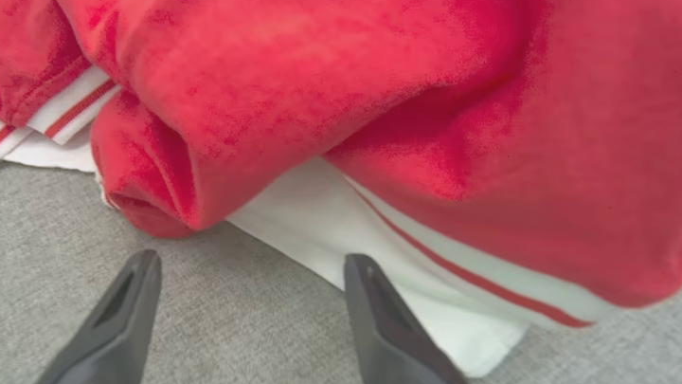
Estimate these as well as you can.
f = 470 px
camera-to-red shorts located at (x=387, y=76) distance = 8.7 cm
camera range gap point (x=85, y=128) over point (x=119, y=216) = 2.7 cm
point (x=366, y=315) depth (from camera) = 9.4 cm
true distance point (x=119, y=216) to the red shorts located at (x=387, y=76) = 10.0 cm
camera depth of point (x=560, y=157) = 8.6 cm
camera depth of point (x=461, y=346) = 11.6 cm
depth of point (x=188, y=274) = 12.8 cm
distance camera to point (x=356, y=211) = 12.2 cm
